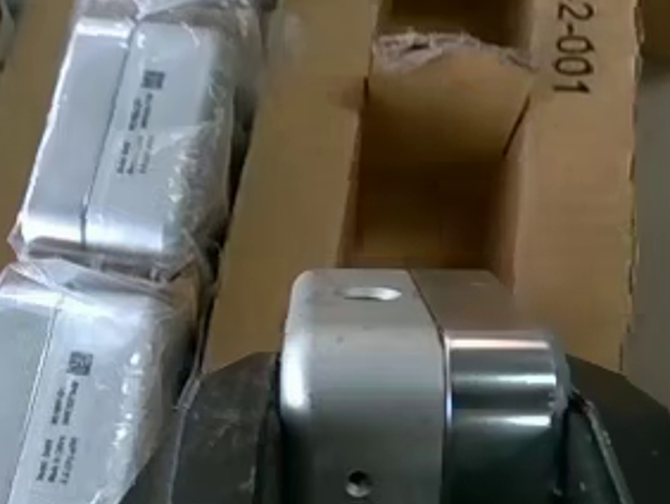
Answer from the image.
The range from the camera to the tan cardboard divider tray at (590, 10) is 16 centimetres.
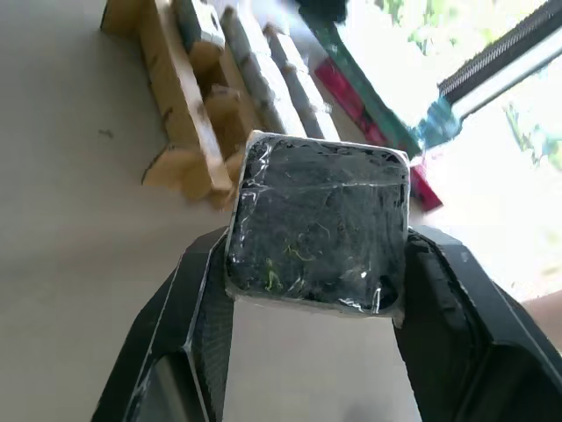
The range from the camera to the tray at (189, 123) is 23 centimetres.
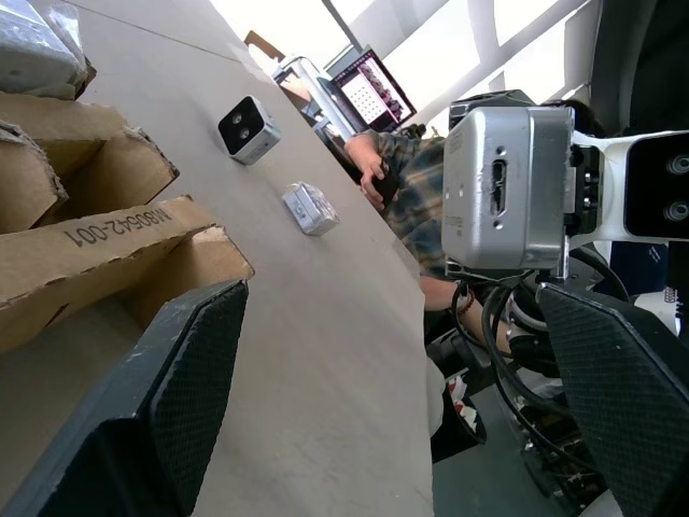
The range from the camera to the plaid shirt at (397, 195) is 105 centimetres.
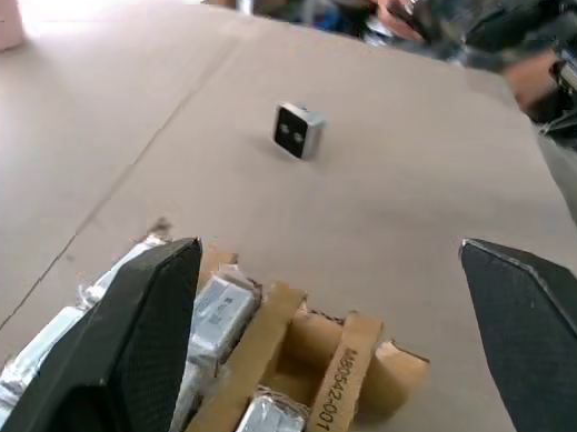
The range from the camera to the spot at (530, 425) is 7 centimetres.
